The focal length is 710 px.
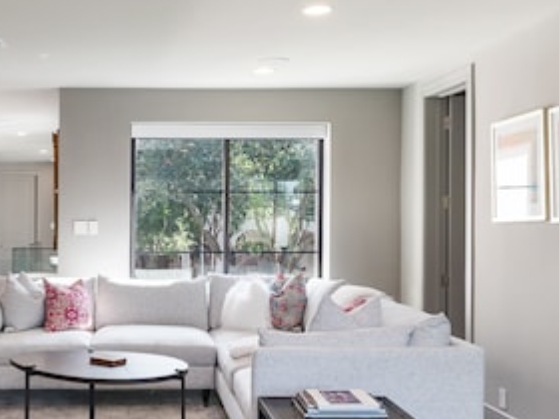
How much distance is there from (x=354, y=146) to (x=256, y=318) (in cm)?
176

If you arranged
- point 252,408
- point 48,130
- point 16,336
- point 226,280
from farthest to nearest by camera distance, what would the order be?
point 48,130
point 226,280
point 16,336
point 252,408

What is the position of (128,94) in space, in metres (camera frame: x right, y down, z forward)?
(-1.27, -0.97, 5.91)

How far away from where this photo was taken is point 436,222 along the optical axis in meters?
5.93

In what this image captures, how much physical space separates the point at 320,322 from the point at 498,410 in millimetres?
1460

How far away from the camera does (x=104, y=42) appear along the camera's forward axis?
14.1 ft

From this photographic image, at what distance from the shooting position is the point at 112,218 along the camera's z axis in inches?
231

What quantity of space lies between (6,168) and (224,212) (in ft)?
24.4

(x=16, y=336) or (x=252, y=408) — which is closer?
(x=252, y=408)

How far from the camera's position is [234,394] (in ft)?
13.7

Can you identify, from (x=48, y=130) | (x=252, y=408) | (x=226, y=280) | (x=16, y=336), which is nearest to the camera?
(x=252, y=408)

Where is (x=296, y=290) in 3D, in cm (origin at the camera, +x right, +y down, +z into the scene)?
(11, 60, 535)

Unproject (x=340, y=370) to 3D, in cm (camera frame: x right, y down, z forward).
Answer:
(26, 71, 323)

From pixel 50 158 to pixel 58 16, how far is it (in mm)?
8556

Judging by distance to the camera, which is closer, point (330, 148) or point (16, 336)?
point (16, 336)

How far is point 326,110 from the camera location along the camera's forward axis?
6.27m

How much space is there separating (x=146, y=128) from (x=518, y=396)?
3479 millimetres

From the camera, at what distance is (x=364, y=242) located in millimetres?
6315

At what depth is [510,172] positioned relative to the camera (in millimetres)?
4563

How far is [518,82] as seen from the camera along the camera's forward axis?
4.56 meters

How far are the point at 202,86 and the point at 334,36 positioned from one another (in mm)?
1792

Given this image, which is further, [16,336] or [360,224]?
[360,224]

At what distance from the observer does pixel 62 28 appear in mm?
3942
